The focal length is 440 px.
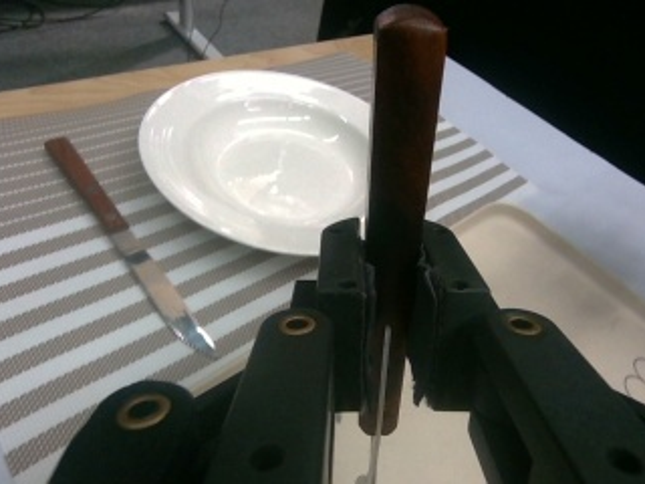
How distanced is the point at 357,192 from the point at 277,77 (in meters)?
0.135

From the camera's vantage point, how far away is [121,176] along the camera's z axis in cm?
32.1

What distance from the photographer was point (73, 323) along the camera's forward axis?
242mm

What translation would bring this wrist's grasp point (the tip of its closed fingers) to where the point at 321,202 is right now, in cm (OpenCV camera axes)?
(-1.5, -3.8, 22.5)

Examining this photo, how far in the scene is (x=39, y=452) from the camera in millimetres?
200

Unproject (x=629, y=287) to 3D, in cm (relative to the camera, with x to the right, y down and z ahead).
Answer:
(26.4, 3.9, 36.2)

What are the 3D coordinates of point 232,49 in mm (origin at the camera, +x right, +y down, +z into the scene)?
(-357, -769, 1763)

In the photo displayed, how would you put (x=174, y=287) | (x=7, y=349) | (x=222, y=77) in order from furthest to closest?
(x=222, y=77) → (x=174, y=287) → (x=7, y=349)

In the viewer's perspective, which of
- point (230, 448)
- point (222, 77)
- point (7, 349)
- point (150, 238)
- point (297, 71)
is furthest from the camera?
point (297, 71)

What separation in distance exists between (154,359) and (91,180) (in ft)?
0.450

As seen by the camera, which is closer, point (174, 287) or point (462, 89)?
point (174, 287)

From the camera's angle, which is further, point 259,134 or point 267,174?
point 259,134

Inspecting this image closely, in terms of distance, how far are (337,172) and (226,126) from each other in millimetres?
98

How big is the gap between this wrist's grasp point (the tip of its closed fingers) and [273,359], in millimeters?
55

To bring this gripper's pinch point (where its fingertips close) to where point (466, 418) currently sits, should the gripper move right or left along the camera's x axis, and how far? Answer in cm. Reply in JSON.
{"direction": "right", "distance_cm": 6.9}

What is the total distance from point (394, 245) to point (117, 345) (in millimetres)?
204

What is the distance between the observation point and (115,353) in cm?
23.6

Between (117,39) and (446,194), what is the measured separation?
65.03 inches

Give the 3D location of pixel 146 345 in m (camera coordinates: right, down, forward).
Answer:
(-0.096, 0.057, 0.242)

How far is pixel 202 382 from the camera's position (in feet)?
0.730

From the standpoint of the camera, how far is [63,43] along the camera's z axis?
153.1 cm

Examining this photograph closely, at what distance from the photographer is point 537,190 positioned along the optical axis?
0.430 meters

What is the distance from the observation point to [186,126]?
33.4 centimetres

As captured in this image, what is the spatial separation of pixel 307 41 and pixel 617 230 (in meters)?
1.813

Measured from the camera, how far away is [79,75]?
4.685 feet

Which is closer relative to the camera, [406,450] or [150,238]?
[406,450]

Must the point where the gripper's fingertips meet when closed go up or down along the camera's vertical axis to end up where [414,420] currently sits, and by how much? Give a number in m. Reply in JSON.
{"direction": "down", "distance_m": 0.092}
